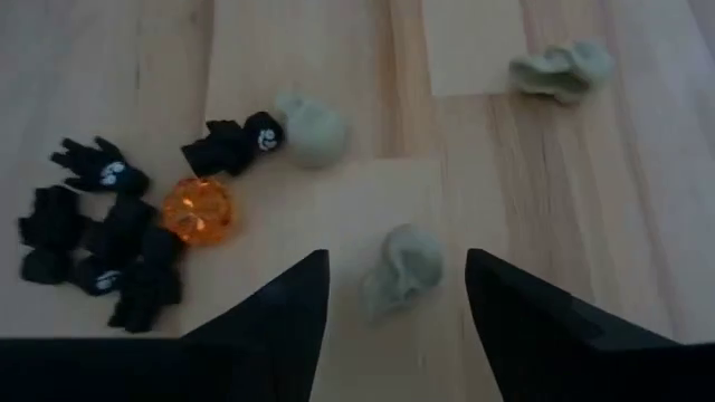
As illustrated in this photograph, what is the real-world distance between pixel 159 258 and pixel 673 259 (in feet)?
0.575

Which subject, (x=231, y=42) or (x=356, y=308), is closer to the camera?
(x=356, y=308)

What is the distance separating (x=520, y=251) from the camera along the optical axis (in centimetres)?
12.7

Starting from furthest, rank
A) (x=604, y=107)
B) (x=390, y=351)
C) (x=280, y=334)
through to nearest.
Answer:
1. (x=604, y=107)
2. (x=390, y=351)
3. (x=280, y=334)

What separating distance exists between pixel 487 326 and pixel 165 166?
12.8 centimetres

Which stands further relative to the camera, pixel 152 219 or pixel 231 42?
pixel 231 42

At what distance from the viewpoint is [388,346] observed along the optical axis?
4.69 inches

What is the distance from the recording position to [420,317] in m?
0.121

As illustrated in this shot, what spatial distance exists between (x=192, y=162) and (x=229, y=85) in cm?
4.4

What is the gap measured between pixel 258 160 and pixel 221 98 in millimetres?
34

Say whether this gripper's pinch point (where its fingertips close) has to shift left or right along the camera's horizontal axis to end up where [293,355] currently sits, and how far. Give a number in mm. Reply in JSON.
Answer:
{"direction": "left", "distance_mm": 24}

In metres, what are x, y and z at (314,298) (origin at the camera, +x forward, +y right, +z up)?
(0.086, -0.011, -0.022)

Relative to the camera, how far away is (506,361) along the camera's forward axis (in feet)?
0.267

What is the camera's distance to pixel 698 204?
129 millimetres

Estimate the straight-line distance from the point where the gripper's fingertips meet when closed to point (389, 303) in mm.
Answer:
18

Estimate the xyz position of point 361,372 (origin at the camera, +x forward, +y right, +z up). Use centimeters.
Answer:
(11.7, 0.1, -5.4)

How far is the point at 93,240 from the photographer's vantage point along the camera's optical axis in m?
0.122

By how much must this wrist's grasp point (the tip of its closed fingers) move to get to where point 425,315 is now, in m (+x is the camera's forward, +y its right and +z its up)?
(0.012, 0.011, -0.019)

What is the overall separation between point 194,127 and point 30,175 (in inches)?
2.64

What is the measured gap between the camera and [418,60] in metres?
0.152

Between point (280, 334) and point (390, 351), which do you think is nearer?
point (280, 334)

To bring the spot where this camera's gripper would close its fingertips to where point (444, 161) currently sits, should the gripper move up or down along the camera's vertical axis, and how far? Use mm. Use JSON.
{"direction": "up", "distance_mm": 35}

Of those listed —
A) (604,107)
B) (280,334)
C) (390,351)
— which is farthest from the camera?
(604,107)

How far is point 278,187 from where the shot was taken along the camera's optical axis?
137mm

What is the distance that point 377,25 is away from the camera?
0.521ft

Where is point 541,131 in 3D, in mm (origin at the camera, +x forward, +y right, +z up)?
(140, 70, 28)

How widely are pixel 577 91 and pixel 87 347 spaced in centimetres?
15.6
